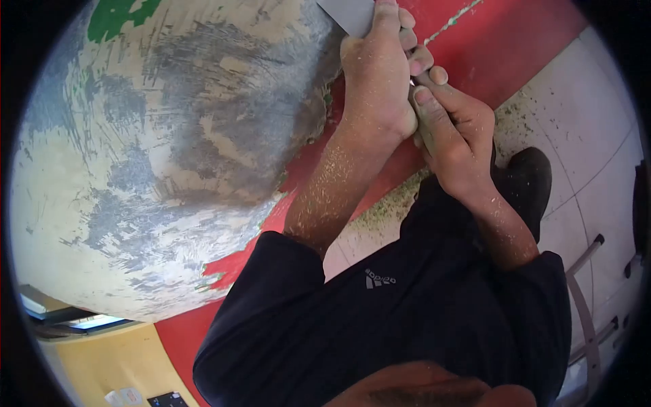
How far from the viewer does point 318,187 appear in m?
0.224

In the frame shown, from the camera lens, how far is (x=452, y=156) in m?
0.128

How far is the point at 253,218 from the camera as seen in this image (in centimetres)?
42.3

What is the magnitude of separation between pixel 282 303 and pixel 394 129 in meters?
0.199

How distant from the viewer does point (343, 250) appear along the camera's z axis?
1.211m

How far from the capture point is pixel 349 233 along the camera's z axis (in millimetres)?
1144

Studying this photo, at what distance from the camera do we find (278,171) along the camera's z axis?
31.1cm

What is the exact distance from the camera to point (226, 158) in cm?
21.8

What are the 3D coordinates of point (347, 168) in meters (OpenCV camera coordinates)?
(0.014, -0.040, 0.187)

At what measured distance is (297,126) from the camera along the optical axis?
240 mm

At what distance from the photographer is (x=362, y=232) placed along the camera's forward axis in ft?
3.555

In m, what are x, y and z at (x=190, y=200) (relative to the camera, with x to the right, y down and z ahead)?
(-0.194, -0.016, 0.240)

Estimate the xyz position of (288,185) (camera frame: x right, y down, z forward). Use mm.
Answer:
(-76, -47, 365)

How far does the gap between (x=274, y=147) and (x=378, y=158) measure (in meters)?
0.141
